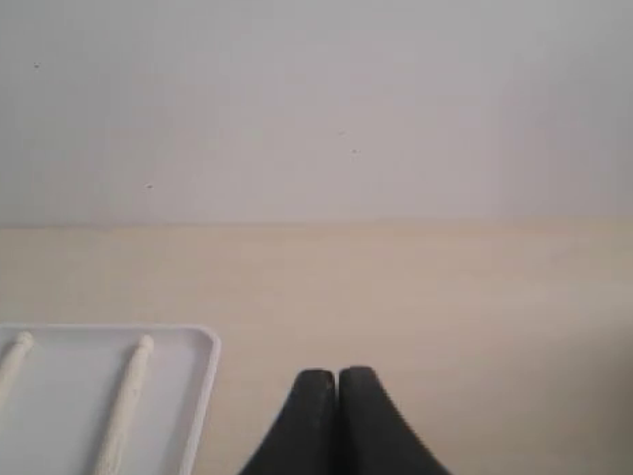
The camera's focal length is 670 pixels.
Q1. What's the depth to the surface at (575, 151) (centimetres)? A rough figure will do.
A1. 69 centimetres.

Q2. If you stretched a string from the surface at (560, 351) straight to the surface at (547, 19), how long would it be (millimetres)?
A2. Roughly 319 millimetres.

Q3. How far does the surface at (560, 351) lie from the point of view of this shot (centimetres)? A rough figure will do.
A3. Maybe 50 centimetres.

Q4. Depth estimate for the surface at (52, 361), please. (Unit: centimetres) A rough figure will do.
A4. About 49 centimetres from the camera.

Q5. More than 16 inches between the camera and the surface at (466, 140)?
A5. yep

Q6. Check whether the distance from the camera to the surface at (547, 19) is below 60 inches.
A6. yep

